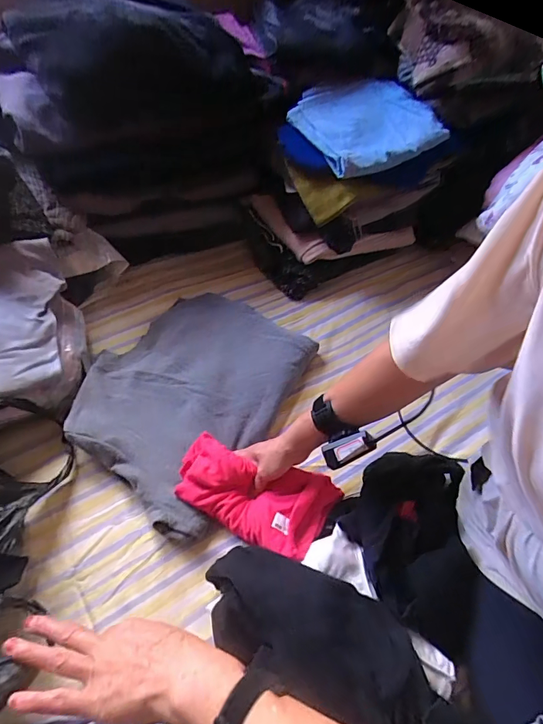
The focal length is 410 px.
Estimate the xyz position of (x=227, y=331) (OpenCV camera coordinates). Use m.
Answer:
(-0.088, -0.062, 0.824)

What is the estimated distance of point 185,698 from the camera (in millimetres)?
326

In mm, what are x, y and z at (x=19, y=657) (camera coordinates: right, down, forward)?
(-225, 263, 363)

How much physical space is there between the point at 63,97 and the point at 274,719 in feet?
2.920

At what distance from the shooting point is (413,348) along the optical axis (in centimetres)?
39.2

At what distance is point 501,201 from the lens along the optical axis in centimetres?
82.9

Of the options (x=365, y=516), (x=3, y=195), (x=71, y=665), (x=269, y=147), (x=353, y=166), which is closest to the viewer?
(x=71, y=665)

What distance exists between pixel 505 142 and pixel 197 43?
28.78 inches

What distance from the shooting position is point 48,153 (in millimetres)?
783

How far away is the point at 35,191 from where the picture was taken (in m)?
0.840

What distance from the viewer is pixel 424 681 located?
458 millimetres

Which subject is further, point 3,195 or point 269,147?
point 269,147

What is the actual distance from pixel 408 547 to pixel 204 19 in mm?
1002

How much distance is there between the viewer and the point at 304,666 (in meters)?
0.464

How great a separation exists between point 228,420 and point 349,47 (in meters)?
0.851

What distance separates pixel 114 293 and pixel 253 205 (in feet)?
1.268

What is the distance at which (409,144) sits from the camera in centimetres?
83.6

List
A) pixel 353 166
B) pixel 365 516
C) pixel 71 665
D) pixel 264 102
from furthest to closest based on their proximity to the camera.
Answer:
pixel 264 102
pixel 353 166
pixel 365 516
pixel 71 665

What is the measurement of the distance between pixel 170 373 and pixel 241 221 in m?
0.465

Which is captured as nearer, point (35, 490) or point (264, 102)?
point (35, 490)

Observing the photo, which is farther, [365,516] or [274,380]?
[274,380]

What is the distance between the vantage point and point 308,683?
456 mm

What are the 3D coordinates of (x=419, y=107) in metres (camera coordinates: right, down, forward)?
(0.321, -0.551, 0.884)
